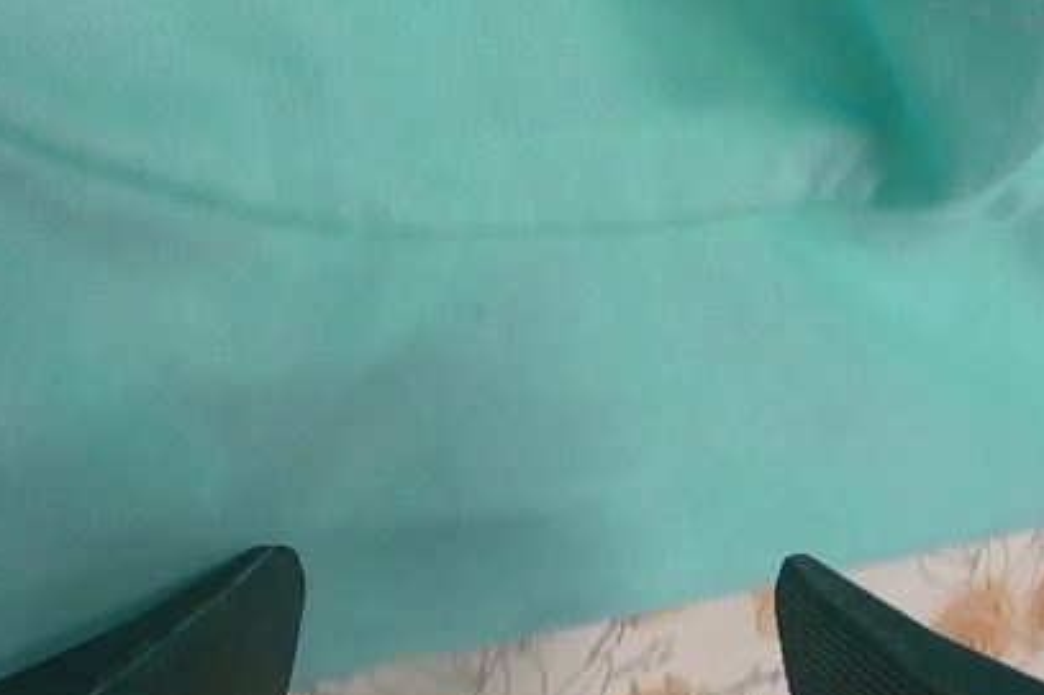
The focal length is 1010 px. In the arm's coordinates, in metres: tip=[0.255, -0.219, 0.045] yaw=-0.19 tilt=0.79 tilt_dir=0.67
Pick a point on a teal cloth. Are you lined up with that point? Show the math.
Teal cloth: at (534, 226)
Where the gripper would land, going straight down: (463, 533)
Error right in the image: about 0.012 m
Error up in the image: about 0.048 m
Image right, in the arm's axes = (cos(yaw), sin(yaw)) = (cos(-0.19), sin(-0.19)) = (0.982, -0.189)
Image up, in the arm's axes = (-sin(yaw), cos(yaw)) = (0.189, 0.982)
Move = error right * image right + error up * image up = 0.012 * (0.982, -0.189) + 0.048 * (0.189, 0.982) = (0.021, 0.045) m
Goal = tip + move = (0.255, -0.219) + (0.021, 0.045) = (0.276, -0.174) m
Distance to move = sqrt(0.021^2 + 0.045^2) = 0.050 m
Lined up (within 0.02 m)? 0.050 >= 0.02, so no
